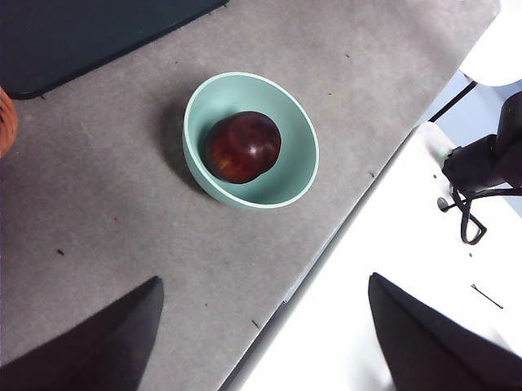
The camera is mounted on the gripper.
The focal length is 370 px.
Align with the red apple at 243,142: left or right?
=> left
Give the along-axis distance from the fingertip plane to the red apple at 243,142. (in cm)
=> 18.2
on the wrist cam picture how far up or down is the red apple at 243,142 from where the fingers aim
(in cm) Positive means down.
=> -0.9
